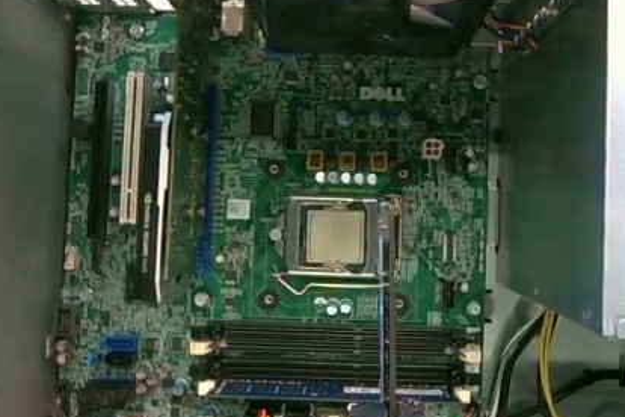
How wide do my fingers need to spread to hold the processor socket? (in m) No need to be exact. 0.05 m
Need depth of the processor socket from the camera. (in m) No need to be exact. 0.34 m
